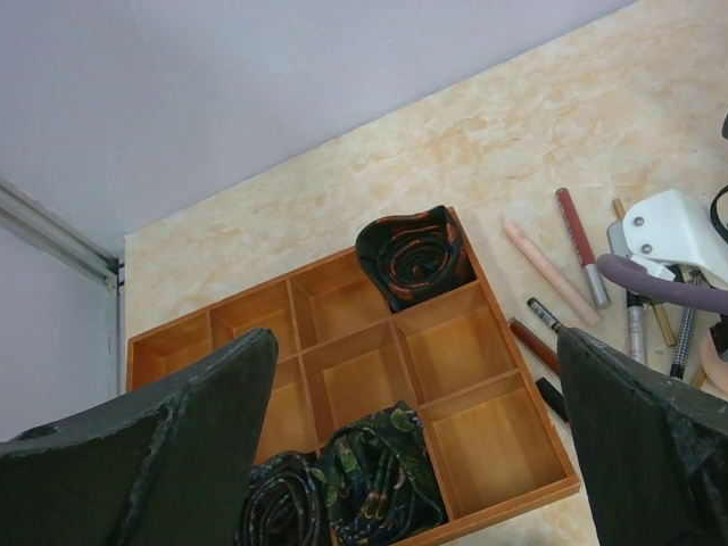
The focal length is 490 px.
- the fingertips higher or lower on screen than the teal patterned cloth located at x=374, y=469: Higher.
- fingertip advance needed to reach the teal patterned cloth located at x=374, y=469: 3 cm.
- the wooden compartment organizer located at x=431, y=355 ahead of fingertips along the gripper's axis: 15 cm.
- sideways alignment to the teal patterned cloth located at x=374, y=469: Left by 3 cm.
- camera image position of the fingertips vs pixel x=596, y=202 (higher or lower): Lower.
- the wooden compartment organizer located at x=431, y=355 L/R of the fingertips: Right.
